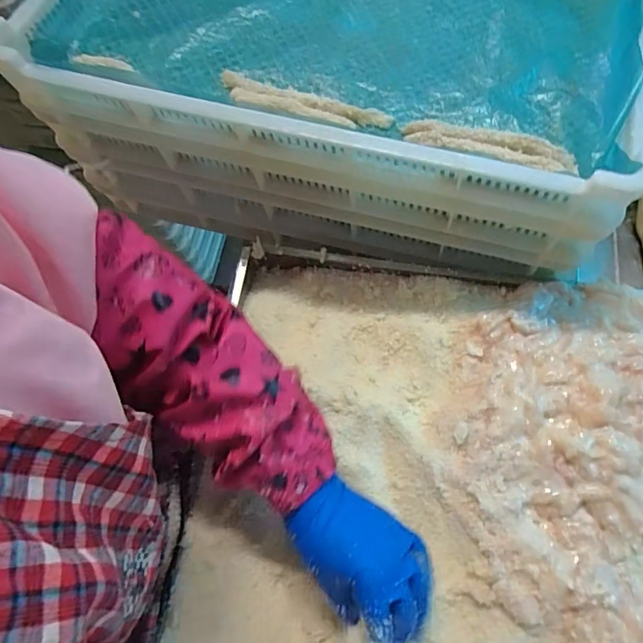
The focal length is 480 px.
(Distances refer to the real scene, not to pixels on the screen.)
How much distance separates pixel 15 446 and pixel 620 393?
0.416 m

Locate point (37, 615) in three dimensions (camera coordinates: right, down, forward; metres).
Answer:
(-0.107, 0.112, 0.202)

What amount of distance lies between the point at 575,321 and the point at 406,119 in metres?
0.251

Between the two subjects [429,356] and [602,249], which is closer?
[429,356]

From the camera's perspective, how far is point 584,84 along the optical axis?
16.94 inches

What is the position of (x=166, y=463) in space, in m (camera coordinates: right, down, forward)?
(-0.125, 0.118, 0.421)

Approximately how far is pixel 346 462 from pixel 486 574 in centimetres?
14.6

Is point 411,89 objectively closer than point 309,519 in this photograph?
No

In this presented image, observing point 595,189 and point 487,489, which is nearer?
point 595,189

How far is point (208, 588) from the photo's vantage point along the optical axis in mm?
406

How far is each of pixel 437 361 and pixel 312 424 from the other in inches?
6.08

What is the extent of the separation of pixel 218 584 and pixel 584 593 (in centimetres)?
28.5

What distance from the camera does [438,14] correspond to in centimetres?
48.3

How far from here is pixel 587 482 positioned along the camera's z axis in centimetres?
36.7

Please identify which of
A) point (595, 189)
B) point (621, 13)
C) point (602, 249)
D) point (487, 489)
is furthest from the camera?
point (602, 249)

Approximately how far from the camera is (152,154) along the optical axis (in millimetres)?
531

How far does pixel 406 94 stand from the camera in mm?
451

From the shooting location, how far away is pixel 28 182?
262 mm

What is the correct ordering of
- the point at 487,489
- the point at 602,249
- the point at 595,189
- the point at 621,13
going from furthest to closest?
the point at 602,249 → the point at 621,13 → the point at 487,489 → the point at 595,189

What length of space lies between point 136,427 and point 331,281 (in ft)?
0.967

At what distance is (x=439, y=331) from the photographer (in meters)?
0.468

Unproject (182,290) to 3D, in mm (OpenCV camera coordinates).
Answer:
(-93, -22, 343)

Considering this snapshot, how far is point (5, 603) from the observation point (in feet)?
0.631
